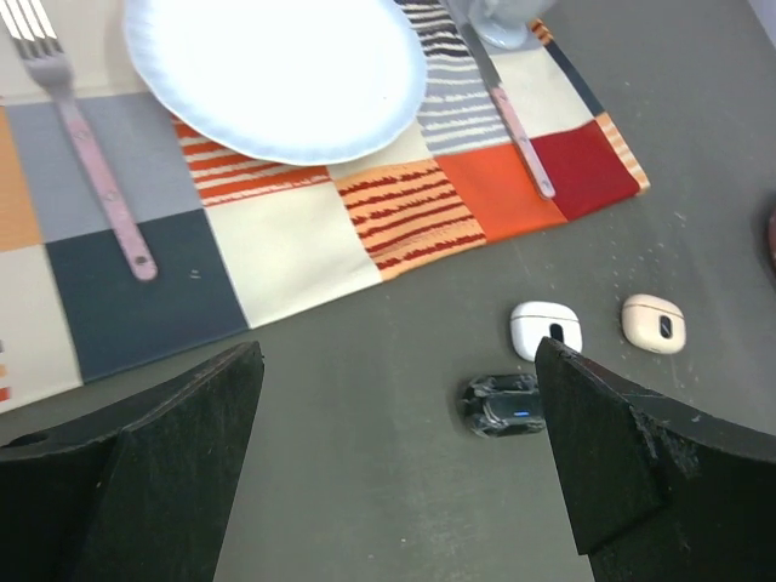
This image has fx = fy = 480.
Q: If we only count the gripper's forward direction, how far is the small white case near [535, 320] from the fingertips (centimeters)?
A: 12.1
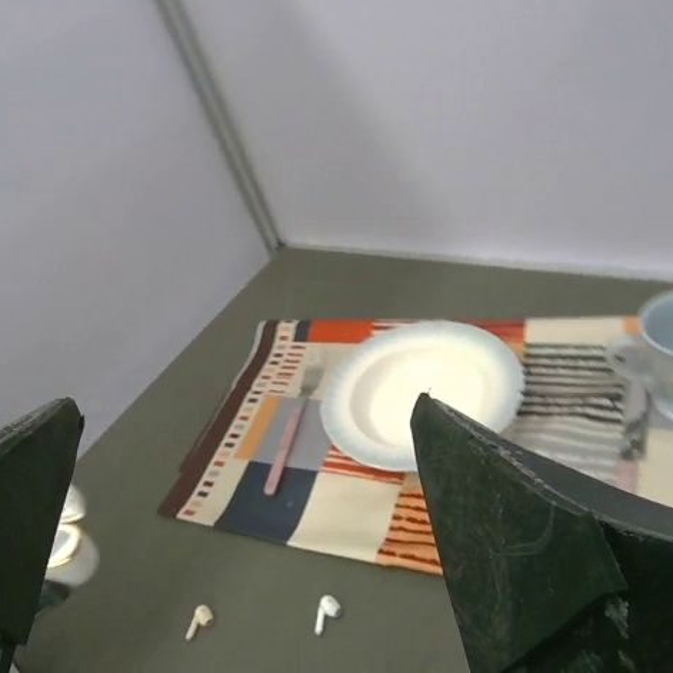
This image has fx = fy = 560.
Q: If we only count the gripper's forward direction, how far is the white stemmed earbud near [327, 609] from the fingertips (centimeters)?
A: 4.6
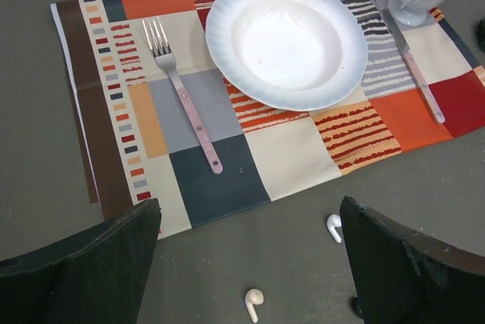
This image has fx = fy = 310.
Q: If we only count the gripper's forward direction, how far is the fork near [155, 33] from the fingertips (centimeters)?
A: 30.9
